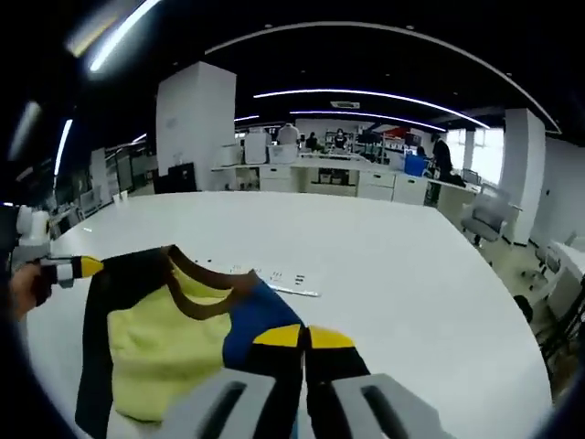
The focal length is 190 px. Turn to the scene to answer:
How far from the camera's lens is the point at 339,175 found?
4.429 metres

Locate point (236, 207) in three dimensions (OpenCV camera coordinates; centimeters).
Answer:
(-24.7, -11.0, 70.1)

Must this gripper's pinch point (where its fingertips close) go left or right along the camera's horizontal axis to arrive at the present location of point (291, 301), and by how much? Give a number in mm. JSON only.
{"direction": "left", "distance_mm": 27}

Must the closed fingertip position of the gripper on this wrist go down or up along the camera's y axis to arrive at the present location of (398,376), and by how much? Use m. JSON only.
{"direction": "down", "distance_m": 0.111}

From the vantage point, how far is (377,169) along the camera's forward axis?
2036mm

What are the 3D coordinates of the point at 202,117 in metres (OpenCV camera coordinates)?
(-1.405, -1.690, 2.100)

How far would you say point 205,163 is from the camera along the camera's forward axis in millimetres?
2363

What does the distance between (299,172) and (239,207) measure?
6.086 ft

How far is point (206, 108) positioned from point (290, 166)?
166.5 centimetres

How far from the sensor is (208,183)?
97.91 inches

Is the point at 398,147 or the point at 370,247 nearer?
the point at 370,247

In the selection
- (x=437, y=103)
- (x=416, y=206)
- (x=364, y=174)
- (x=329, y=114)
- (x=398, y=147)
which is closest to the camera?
(x=416, y=206)

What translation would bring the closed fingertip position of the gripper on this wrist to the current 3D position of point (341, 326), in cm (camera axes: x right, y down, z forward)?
(4.5, 7.1, 11.4)

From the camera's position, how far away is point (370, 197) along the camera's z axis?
200.8 cm

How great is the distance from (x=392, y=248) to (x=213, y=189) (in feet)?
8.946

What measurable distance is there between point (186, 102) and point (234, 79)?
1.094m

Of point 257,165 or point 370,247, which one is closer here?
point 370,247

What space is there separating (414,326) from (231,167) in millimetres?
2465

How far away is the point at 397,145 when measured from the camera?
177.05 inches

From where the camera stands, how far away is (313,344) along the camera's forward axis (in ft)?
0.283

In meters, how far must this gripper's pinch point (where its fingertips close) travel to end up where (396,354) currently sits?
0.159

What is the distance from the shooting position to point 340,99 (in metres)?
4.580

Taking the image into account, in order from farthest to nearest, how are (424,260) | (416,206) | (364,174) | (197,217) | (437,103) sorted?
(437,103), (364,174), (416,206), (197,217), (424,260)

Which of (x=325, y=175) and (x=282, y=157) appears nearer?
(x=282, y=157)

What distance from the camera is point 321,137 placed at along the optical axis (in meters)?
5.481

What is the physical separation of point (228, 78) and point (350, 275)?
360.1 cm

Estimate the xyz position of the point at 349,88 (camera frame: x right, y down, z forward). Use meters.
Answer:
(1.145, -3.482, 3.449)
